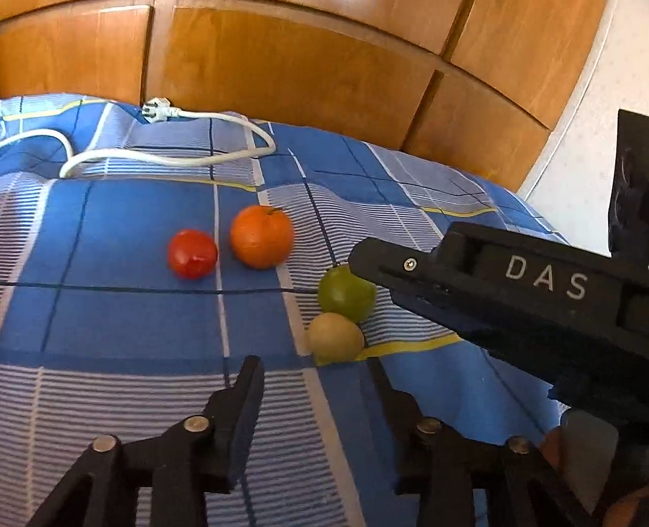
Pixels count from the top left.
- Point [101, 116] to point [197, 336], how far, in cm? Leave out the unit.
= 28.3
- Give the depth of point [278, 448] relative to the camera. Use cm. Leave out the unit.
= 11.4
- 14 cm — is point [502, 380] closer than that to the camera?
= no
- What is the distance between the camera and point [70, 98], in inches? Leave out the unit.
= 9.4
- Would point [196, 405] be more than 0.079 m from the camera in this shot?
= yes
